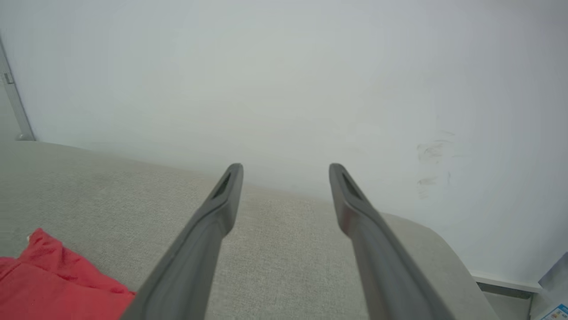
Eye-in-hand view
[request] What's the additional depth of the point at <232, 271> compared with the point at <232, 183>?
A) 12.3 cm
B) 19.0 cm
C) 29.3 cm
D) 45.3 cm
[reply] B)
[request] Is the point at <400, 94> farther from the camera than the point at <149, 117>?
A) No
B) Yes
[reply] A)
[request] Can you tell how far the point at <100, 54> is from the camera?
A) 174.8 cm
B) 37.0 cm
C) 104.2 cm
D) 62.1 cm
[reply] D)
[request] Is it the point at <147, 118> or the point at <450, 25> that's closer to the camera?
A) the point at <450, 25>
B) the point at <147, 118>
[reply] A)
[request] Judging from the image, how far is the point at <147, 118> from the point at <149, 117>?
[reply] 0.8 cm
